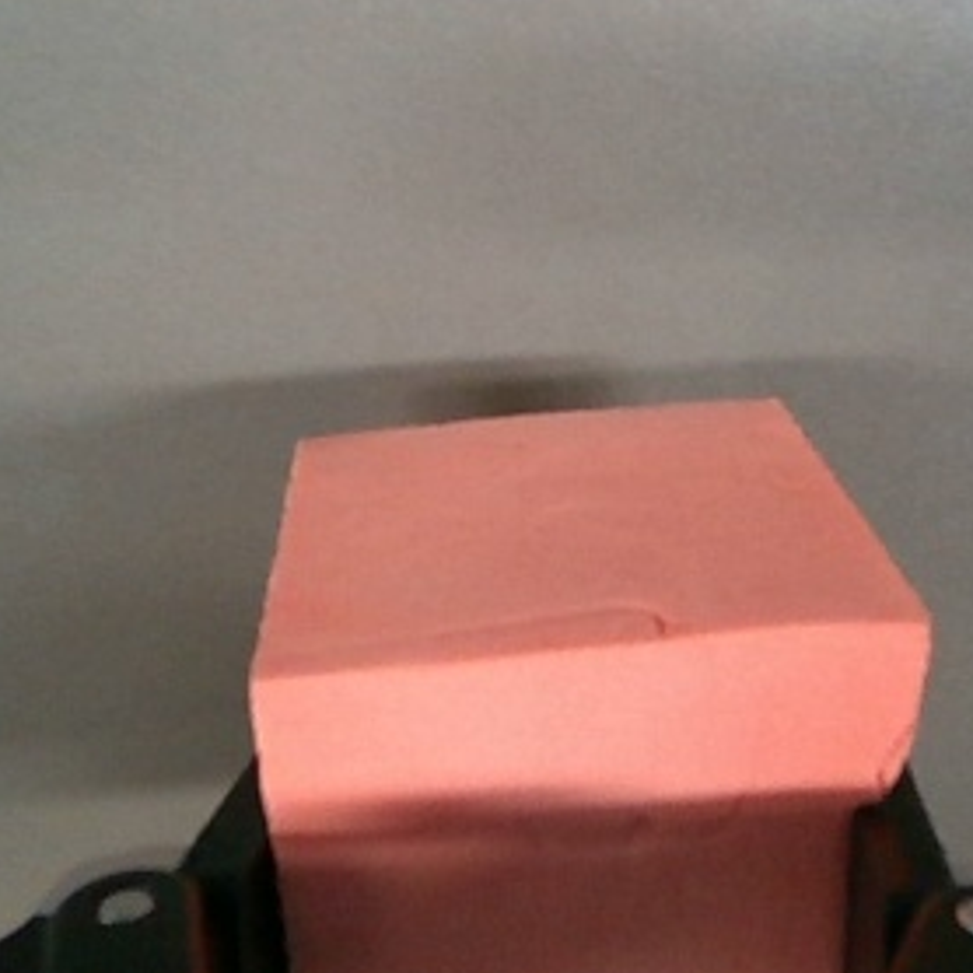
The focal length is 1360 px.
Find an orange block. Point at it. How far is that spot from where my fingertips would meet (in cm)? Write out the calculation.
Where the fingertips would meet: pixel (587, 825), depth ~ 16.4 cm
Orange block: pixel (586, 680), depth ~ 12.3 cm
Ahead = object depth - fingertip depth = 12.3 - 16.4 = -4.1 cm
Right of the fingertips ~ 0.3 cm
Down from the fingertips ~ -2.9 cm
Straight-line distance = sqrt(ahead**2 + right**2 + down**2) = sqrt((-4.1)**2 + 0.3**2 + (-2.9)**2) = 5.0 cm
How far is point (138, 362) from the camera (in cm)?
20.0
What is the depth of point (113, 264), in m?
0.195
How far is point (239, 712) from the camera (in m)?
0.216
